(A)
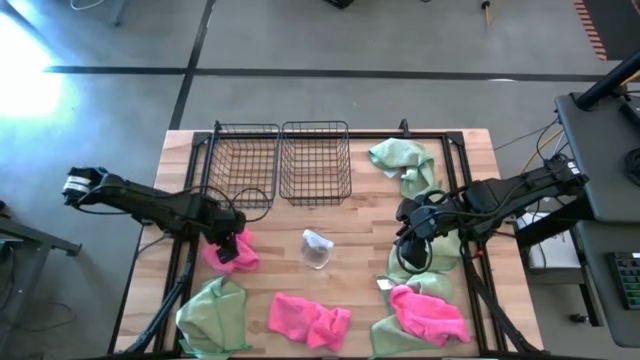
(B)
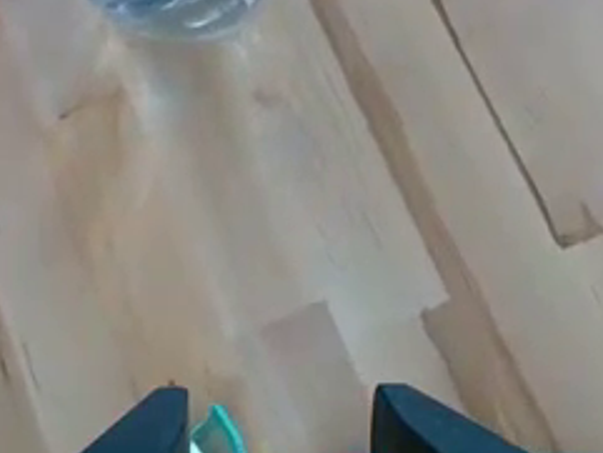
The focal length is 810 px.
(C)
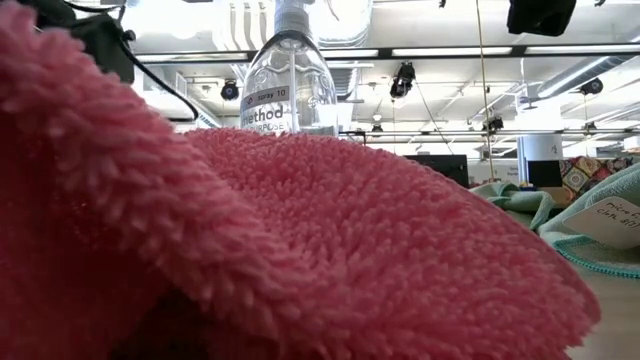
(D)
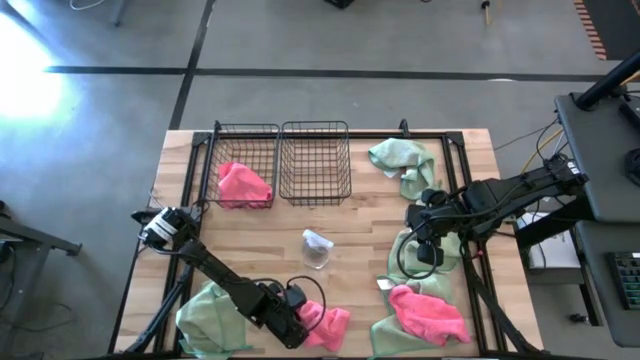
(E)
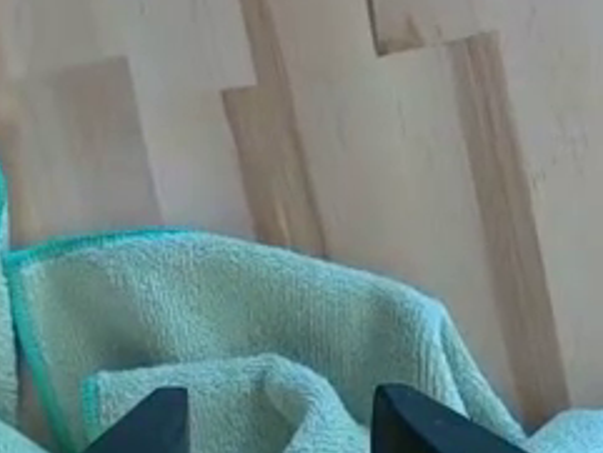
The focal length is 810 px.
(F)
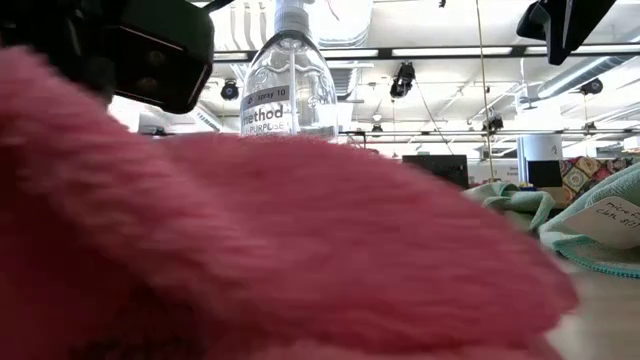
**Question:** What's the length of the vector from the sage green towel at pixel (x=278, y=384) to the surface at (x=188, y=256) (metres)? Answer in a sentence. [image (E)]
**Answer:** The surface at (x=188, y=256) lies at a distance from the sage green towel at pixel (x=278, y=384) of about 0.055 metres.

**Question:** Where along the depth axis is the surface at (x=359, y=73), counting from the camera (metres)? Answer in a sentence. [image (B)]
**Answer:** The distance between the lens and the surface at (x=359, y=73) is 0.344 metres.

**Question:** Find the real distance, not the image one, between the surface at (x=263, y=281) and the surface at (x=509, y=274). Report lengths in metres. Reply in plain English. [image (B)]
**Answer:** Straight-line distance, the surface at (x=263, y=281) to the surface at (x=509, y=274): 0.095 metres.

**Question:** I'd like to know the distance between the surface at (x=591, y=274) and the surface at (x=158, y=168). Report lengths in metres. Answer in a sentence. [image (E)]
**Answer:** Measured in 3D, the distance from the surface at (x=591, y=274) to the surface at (x=158, y=168) is 0.161 metres.

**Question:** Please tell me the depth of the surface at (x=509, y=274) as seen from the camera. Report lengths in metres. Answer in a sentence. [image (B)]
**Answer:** The picture puts the surface at (x=509, y=274) at a depth of 0.317 metres.

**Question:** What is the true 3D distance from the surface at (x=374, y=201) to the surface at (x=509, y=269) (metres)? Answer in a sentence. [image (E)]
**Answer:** As the crow flies, the surface at (x=374, y=201) to the surface at (x=509, y=269) is 0.055 metres.

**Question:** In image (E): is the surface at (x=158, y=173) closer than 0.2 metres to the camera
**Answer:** nope

